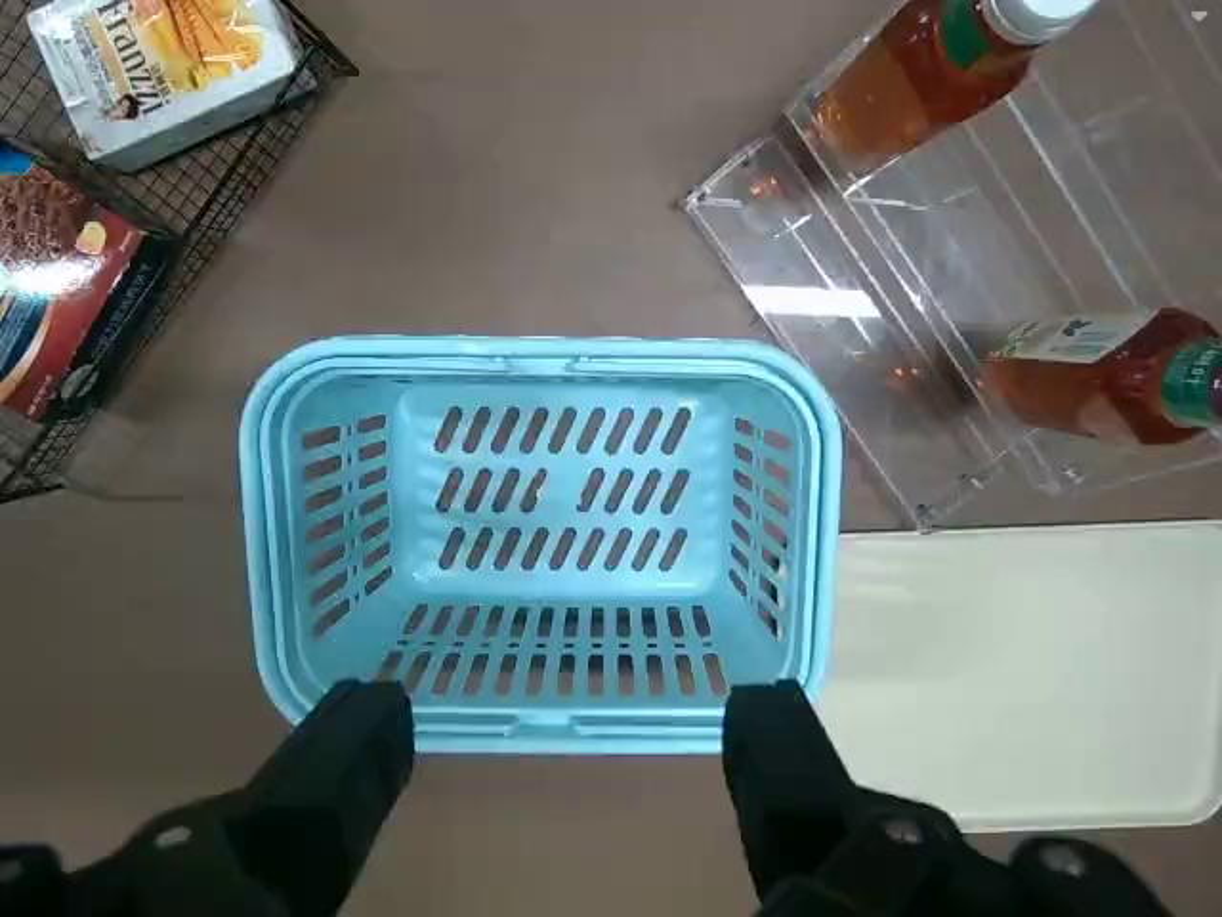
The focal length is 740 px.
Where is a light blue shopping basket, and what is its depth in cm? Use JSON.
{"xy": [569, 539], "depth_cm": 58.5}
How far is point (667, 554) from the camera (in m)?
0.587
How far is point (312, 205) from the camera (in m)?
0.543
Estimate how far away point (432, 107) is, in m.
0.532
